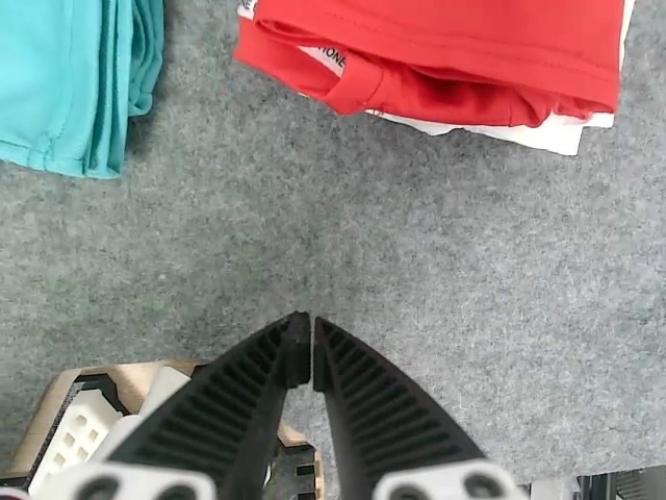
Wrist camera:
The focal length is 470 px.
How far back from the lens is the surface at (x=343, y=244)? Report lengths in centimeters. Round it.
It's about 23 cm away.
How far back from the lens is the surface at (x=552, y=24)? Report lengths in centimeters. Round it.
It's about 17 cm away.
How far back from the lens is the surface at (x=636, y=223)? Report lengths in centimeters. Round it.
It's about 25 cm away.
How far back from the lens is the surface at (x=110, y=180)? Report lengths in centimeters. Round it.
It's about 21 cm away.
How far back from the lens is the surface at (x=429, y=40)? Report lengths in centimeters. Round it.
It's about 17 cm away.
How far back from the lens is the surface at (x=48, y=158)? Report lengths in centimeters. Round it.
It's about 20 cm away.
